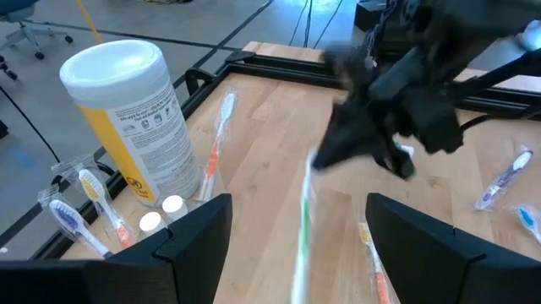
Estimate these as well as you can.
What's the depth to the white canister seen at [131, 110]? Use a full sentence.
Looking through the camera, the white canister seen at [131, 110] is about 0.289 meters away.
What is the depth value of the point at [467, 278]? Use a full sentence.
Along the camera's viewing axis, the point at [467, 278] is 0.058 meters out.
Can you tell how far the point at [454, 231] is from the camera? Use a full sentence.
Along the camera's viewing axis, the point at [454, 231] is 0.072 meters out.
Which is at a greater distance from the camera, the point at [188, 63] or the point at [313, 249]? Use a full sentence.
In terms of distance to the camera, between the point at [188, 63] and the point at [313, 249] the larger belongs to the point at [188, 63].
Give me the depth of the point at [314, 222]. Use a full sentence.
Seen from the camera, the point at [314, 222] lies at a depth of 0.383 meters.
